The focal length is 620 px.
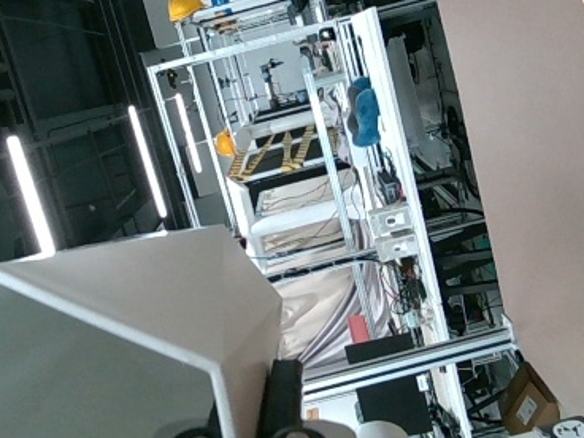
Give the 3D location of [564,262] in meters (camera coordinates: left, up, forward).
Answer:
(-0.423, -0.067, 0.953)

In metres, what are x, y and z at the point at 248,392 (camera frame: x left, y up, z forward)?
(0.009, -0.036, 0.131)

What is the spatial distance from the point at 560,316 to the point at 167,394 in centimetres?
97.5

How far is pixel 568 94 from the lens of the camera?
759mm

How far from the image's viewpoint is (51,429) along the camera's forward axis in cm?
17.9

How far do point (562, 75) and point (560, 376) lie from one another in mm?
618

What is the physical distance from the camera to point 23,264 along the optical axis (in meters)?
0.142

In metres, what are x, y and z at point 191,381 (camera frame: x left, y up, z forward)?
(0.033, -0.052, 0.204)

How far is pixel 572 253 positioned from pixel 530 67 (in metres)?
0.283

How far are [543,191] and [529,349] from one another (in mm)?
496

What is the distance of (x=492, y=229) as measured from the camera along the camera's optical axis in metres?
1.336

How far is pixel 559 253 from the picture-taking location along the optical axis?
966 mm

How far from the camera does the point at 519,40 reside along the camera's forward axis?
869mm

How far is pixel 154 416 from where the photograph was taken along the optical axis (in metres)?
0.200

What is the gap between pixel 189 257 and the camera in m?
0.171

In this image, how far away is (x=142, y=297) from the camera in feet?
0.462

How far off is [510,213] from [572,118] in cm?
42.3

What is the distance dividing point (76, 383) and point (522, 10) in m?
0.819
